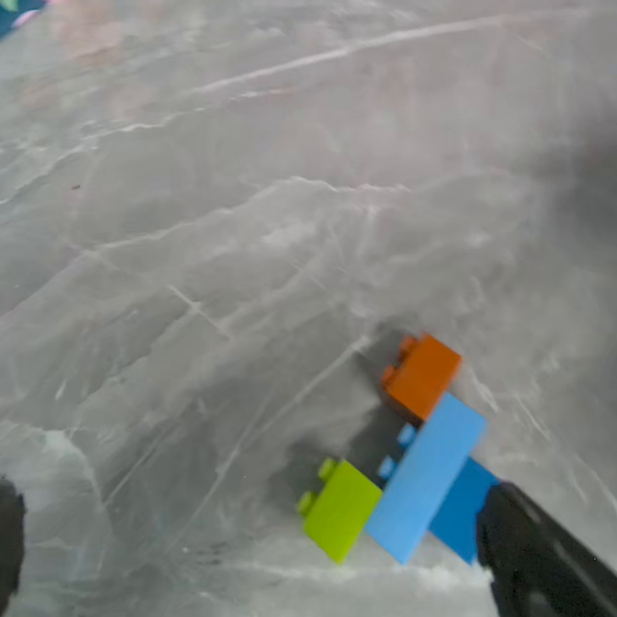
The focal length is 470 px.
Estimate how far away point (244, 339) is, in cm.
26.1
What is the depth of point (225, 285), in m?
0.28
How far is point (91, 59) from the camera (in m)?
0.39
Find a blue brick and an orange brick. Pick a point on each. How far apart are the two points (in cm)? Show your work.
Blue brick: pixel (448, 435), depth ≈ 19.5 cm
Orange brick: pixel (416, 382), depth ≈ 20.7 cm
Gap across the image ≈ 2.0 cm
Depth gap = 20.7 - 19.5 = 1.2 cm
Distance = √(gap across the image² + depth gap²) = √(2.0² + 1.2²) = 2.3 cm
